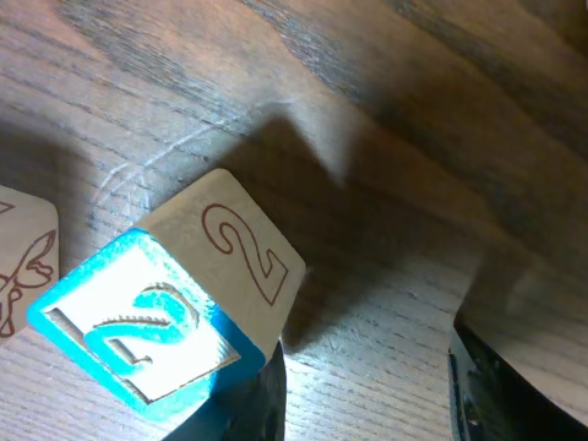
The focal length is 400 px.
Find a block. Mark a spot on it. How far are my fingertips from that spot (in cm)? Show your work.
Where the fingertips would meet: pixel (354, 364), depth ~ 9.5 cm
Block: pixel (164, 314), depth ~ 6.1 cm
Ahead = object depth - fingertip depth = 6.1 - 9.5 = -3.4 cm
Right of the fingertips ~ -2.9 cm
Down from the fingertips ~ -2.0 cm
Distance = sqrt(ahead**2 + right**2 + down**2) = sqrt((-3.4)**2 + (-2.9)**2 + (-2.0)**2) = 4.9 cm
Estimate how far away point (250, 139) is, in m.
0.080
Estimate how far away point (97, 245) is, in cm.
9.3
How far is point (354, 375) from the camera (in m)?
0.102
